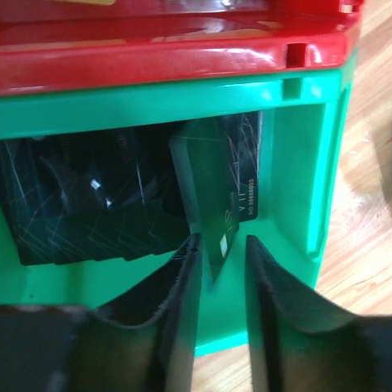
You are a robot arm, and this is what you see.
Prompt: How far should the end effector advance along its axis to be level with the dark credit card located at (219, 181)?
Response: The dark credit card located at (219, 181): 29 millimetres.

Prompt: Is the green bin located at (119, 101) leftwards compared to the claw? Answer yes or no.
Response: Yes.

